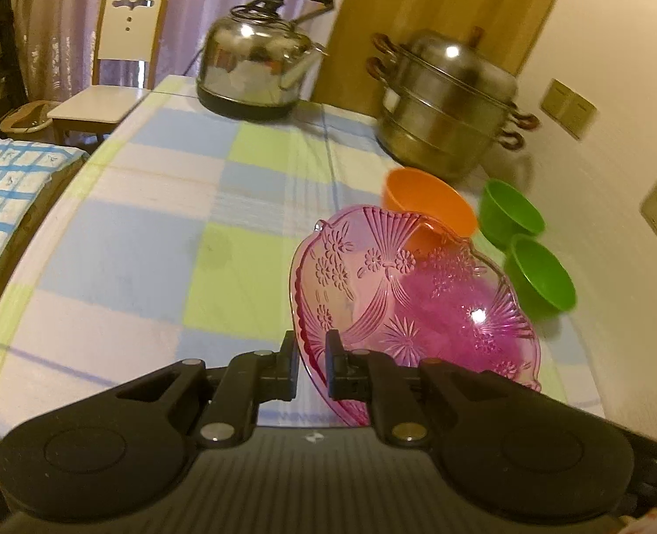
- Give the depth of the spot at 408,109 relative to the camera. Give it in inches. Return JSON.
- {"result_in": 22.2}
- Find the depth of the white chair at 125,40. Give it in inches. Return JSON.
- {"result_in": 41.2}
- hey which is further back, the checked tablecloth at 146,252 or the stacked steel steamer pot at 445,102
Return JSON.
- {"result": "stacked steel steamer pot"}
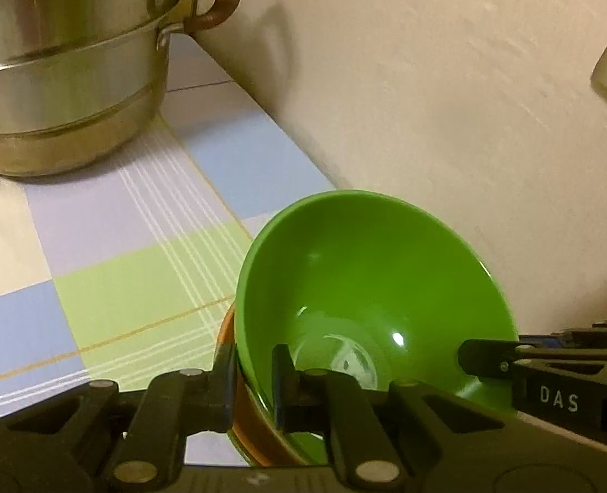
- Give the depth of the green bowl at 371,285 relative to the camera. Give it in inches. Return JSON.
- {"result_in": 8.8}
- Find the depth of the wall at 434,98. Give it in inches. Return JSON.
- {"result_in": 12.1}
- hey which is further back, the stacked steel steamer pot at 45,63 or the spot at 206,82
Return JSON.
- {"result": "spot at 206,82"}
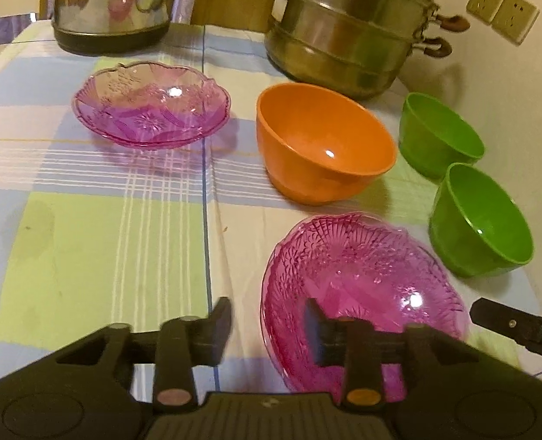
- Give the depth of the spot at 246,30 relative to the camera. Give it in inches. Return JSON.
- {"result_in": 24.3}
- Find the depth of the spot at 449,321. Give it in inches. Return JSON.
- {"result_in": 9.5}
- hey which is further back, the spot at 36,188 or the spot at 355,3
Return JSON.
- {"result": "spot at 355,3"}
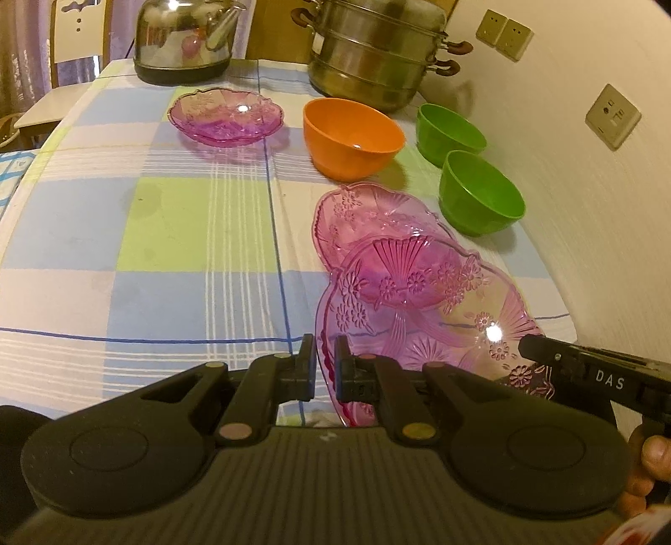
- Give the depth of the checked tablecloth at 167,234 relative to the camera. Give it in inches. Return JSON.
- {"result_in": 12.2}
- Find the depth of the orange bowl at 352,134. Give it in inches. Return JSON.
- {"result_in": 18.3}
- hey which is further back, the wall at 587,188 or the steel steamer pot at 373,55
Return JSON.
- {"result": "steel steamer pot"}
